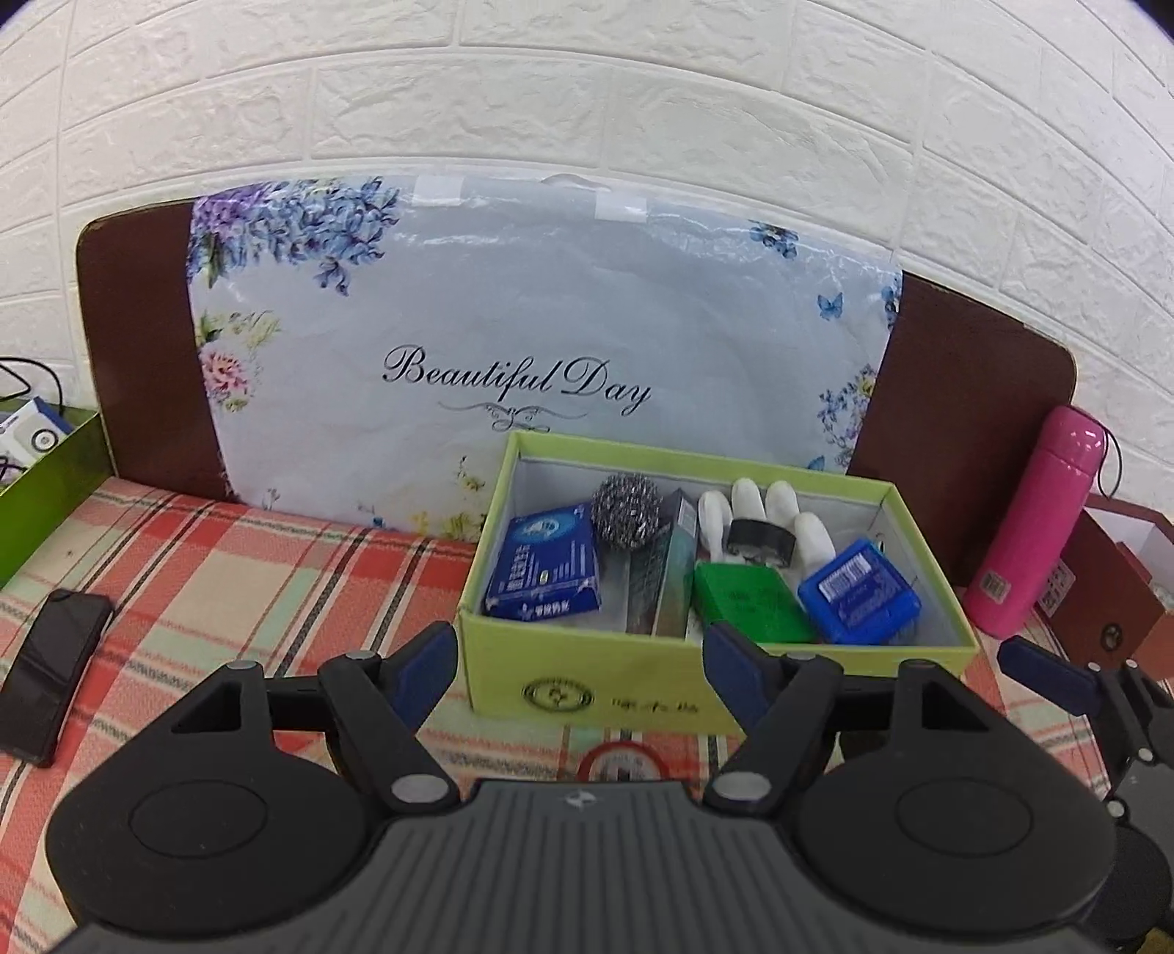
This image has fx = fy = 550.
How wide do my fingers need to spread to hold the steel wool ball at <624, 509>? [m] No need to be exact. 0.04 m.
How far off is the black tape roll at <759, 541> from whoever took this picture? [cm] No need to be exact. 34 cm.
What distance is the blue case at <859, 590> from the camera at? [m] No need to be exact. 0.27 m.
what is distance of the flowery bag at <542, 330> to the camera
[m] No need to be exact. 0.32 m.
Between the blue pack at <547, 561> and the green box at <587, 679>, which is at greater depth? The blue pack.
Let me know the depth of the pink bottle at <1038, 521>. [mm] 321 mm.
